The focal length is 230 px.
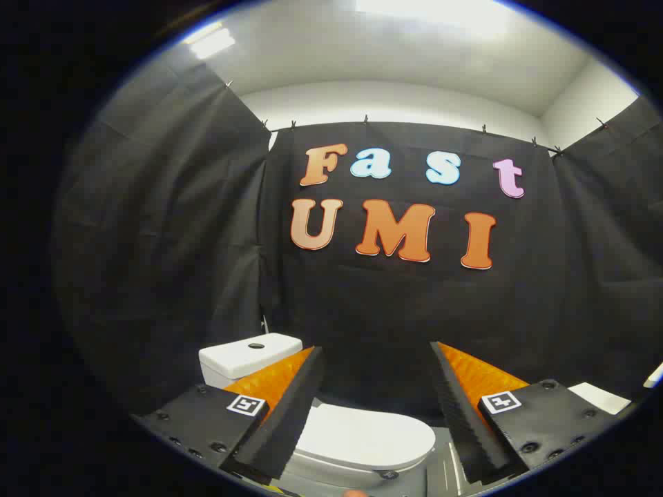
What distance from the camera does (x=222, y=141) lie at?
3.582 ft

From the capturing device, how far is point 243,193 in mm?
1363

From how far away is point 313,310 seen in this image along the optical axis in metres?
1.220

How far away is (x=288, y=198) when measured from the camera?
1.397 meters

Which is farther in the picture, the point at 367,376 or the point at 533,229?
the point at 367,376

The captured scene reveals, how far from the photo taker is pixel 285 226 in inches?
53.93

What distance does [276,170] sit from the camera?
1.439 meters

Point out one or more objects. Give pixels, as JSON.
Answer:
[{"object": "square coded marker", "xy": [246, 404]}]

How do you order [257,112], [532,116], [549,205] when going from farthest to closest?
[257,112]
[532,116]
[549,205]

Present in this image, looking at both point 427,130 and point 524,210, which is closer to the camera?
point 524,210

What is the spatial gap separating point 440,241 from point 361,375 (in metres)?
0.944

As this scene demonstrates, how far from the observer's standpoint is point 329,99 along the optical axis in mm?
1549

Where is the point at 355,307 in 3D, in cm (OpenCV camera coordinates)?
(11.5, 34.8, 112.5)

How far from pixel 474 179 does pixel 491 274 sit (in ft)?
1.941

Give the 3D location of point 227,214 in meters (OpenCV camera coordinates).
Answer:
(-0.646, -0.239, 1.277)

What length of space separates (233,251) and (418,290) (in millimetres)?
1109

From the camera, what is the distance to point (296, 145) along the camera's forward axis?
146.6cm

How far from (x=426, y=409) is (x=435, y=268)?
3.138 ft
